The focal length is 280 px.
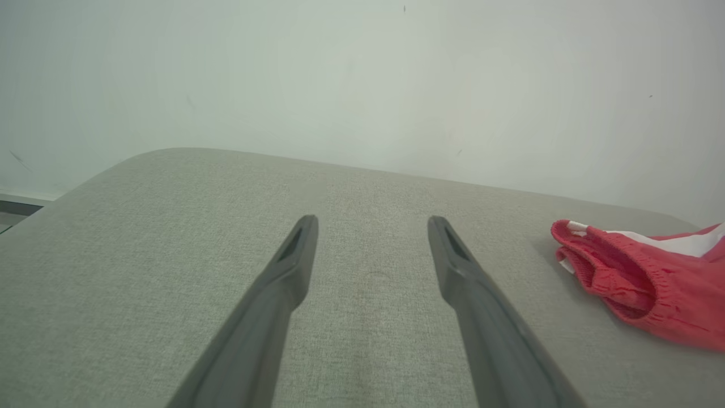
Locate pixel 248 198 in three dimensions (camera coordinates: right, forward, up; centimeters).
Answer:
(-13.1, 31.4, -0.3)

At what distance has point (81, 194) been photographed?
301 millimetres

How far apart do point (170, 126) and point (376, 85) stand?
451 mm

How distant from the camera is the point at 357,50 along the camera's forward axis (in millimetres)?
516

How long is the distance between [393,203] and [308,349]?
0.202m

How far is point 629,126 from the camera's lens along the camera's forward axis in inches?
23.22

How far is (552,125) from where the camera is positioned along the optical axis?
0.589 metres

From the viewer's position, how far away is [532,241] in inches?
12.46

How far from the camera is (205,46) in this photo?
50.8 centimetres

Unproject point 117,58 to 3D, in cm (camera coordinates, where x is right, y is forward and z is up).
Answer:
(-48.3, 51.5, 27.1)

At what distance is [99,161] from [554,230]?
2.951 ft

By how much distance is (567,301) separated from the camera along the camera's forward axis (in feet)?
0.804

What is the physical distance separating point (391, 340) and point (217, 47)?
1.899 ft

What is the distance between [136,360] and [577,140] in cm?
80.0

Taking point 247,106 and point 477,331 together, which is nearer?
point 477,331

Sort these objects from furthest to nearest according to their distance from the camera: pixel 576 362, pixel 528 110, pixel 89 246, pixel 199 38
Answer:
pixel 528 110 → pixel 199 38 → pixel 89 246 → pixel 576 362

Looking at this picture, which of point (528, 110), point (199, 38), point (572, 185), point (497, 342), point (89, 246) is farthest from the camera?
point (572, 185)

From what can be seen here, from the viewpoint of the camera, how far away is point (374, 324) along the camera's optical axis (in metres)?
0.201

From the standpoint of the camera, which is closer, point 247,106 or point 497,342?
point 497,342

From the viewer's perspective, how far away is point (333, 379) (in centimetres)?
16.9

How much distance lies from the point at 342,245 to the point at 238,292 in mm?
97

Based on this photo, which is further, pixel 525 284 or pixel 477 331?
pixel 525 284

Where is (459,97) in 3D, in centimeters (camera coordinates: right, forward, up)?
(19.9, 56.0, 20.2)
